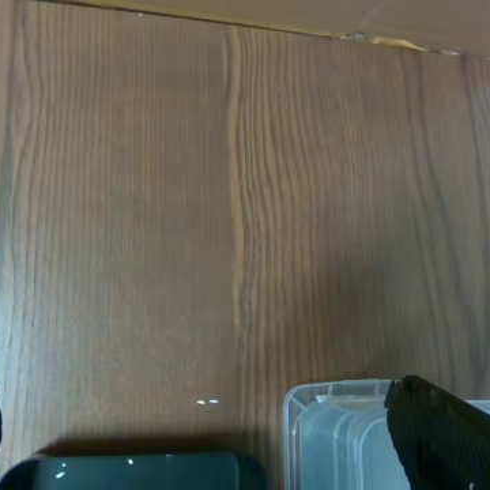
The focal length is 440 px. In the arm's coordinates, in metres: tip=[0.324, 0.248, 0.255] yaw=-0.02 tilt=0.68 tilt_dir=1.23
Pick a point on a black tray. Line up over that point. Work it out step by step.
Black tray: at (134, 468)
Spot straight below the gripper: (104, 347)
Offset right in the picture ≈ 0.026 m
Offset up in the picture ≈ -0.091 m
Picture right, in the arm's axes = (cos(yaw), sin(yaw)) = (cos(-0.02), sin(-0.02)) = (1.000, -0.020)
Picture up, in the arm's axes = (-sin(yaw), cos(yaw)) = (0.020, 1.000)
Move = offset right × picture right + offset up × picture up = 0.026 × (1.000, -0.020) + (-0.091) × (0.020, 1.000) = (0.024, -0.092) m
Target = tip + move = (0.324, 0.248) + (0.024, -0.092) = (0.348, 0.156) m
Length of the move = √(0.024² + (-0.092)²) = 0.095 m
Already lined up (within 0.02 m)? 0.095 ≥ 0.02, so no
